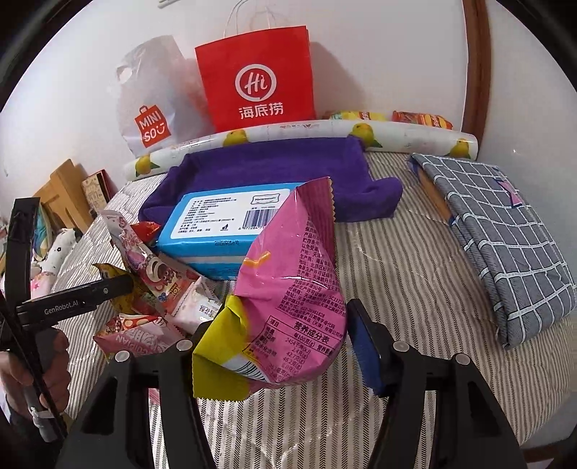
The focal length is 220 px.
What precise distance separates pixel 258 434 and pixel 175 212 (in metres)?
0.229

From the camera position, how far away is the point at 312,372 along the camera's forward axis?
0.082 metres

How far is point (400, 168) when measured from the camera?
0.361m

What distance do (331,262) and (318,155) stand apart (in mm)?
320

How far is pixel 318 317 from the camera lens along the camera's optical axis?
3.52 inches

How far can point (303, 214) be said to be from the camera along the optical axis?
0.105 meters

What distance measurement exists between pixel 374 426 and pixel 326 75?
633mm

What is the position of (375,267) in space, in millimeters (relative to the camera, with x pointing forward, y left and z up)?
(217, -85, -23)

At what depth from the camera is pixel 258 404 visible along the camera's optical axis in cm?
13.8

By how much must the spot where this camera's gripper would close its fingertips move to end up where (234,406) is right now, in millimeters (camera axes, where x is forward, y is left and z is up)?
(7, 47, -90)

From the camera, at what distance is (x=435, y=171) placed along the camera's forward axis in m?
0.268

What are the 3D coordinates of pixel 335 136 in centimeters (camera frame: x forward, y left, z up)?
(38.2, -8.2, 20.6)

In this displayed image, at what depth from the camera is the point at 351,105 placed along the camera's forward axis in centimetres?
47.7

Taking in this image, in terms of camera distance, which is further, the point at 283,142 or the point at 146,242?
the point at 283,142

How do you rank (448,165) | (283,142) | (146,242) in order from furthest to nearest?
1. (283,142)
2. (448,165)
3. (146,242)

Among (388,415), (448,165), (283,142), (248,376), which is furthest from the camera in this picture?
(283,142)

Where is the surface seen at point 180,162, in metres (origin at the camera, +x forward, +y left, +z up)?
(0.425, 0.251, 0.184)

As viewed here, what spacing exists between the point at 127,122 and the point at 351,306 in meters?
0.611

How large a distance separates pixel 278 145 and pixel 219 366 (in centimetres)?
40.0

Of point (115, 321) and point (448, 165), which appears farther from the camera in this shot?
point (448, 165)

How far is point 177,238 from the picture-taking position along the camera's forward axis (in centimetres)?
19.0

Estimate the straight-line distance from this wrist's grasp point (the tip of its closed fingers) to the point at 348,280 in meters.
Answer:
0.098

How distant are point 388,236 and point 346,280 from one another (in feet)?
0.274

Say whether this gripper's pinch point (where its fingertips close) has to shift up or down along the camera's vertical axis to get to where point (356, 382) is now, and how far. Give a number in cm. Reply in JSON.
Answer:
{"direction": "down", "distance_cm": 6.9}

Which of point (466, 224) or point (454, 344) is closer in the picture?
point (454, 344)

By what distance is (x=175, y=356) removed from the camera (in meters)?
0.064

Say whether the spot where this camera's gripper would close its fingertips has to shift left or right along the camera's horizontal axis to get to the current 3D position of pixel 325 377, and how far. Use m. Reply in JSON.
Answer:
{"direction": "right", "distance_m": 0.024}
